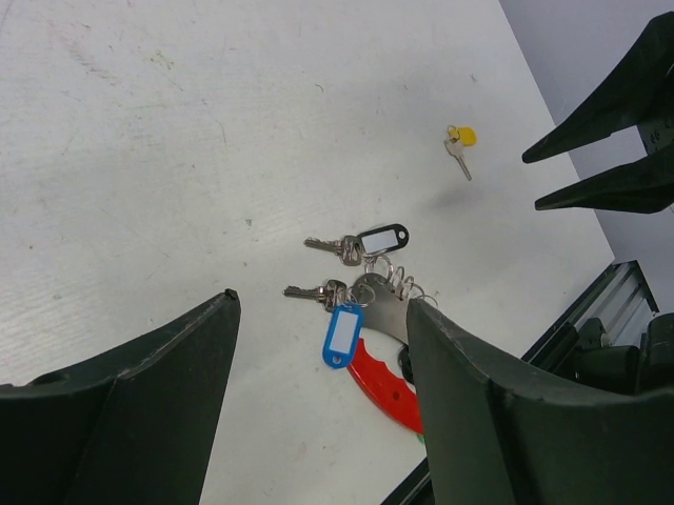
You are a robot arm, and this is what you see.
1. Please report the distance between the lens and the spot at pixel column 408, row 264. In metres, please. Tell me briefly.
0.374 meters.
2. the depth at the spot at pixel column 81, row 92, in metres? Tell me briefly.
Roughly 0.250 meters from the viewpoint.
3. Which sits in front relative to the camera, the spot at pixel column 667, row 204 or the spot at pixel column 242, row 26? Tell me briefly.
the spot at pixel column 667, row 204
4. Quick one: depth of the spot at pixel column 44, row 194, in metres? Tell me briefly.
The depth is 0.225 meters.
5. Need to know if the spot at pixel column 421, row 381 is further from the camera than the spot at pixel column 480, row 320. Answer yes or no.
no
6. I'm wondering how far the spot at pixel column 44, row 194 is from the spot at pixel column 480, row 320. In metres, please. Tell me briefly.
Estimated: 0.372 meters.
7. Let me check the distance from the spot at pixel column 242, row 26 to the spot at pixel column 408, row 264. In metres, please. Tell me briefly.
The distance is about 0.244 meters.
